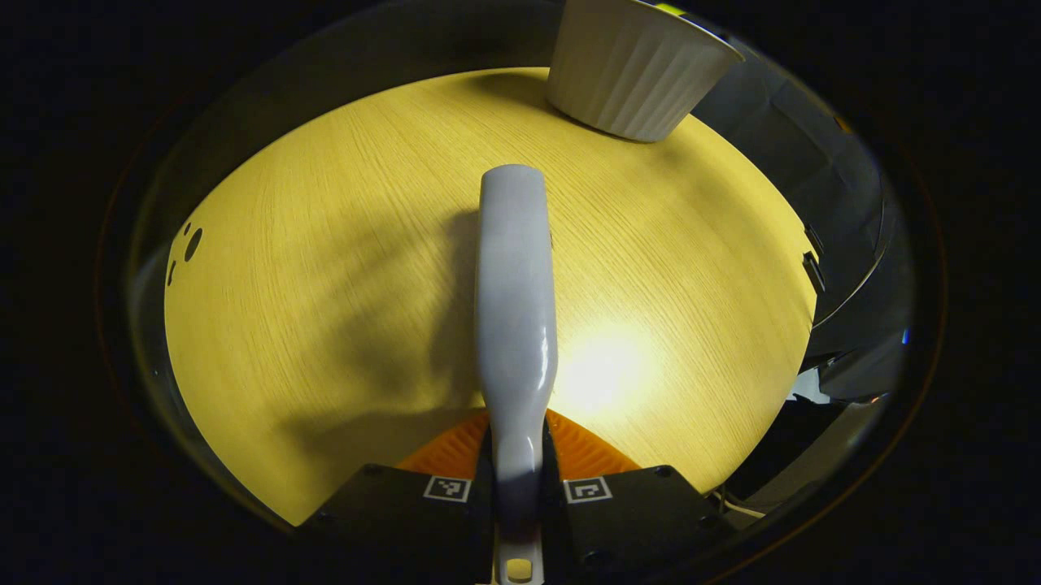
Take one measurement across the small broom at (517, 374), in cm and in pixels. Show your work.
Real size ~ 3.2 cm
Edge pixels: (480, 376), (555, 373)
Size in pixels = sqrt((555 - 480)**2 + (376 - 373)**2) = 75 px
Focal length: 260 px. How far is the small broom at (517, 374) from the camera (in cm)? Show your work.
Distance = focal length * real size / size in pixels = 260 * 3.2 / 75 = 11.1 cm
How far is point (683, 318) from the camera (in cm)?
20.0
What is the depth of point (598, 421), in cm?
16.5
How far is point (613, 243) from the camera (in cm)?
21.0
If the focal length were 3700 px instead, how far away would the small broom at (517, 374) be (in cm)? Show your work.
Distance = focal length * real size / size in pixels = 3700 * 3.2 / 75 = 157.9 cm
